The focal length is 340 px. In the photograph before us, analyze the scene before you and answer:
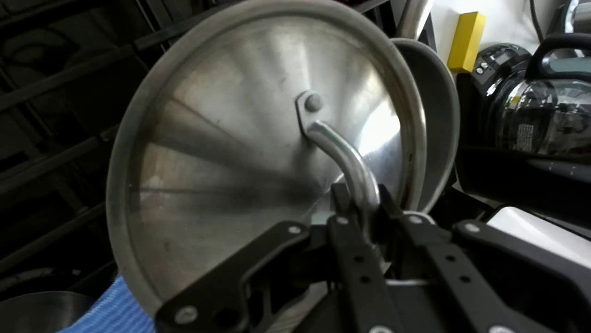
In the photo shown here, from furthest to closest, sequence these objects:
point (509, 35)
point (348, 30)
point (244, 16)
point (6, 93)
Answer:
point (509, 35)
point (6, 93)
point (348, 30)
point (244, 16)

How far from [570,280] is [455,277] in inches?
1.36

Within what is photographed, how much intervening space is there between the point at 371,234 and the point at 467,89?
474 mm

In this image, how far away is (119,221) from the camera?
0.145 meters

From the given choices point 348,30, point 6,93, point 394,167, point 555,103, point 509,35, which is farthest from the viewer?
point 509,35

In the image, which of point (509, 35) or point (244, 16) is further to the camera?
point (509, 35)

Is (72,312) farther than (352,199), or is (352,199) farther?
(72,312)

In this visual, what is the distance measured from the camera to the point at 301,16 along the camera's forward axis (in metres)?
0.155

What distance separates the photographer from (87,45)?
276 mm

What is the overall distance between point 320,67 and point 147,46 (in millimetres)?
181

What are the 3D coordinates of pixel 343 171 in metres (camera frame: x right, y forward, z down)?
(0.020, 0.147, 0.001)

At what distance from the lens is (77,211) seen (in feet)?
0.908

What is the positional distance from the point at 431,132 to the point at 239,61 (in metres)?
0.283

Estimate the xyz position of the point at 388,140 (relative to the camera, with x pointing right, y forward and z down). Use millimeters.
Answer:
(54, 201, -17)

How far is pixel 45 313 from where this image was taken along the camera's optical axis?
0.831 feet

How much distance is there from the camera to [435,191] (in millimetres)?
370

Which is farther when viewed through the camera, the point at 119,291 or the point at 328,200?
the point at 119,291

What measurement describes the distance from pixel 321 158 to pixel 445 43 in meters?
0.436

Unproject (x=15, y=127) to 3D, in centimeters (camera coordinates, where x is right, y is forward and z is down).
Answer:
(-20.9, 25.2, -3.1)

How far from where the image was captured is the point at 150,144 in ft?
0.479

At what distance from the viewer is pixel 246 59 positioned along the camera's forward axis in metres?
0.150

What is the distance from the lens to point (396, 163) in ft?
0.695

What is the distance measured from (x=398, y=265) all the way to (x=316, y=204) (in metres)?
0.054
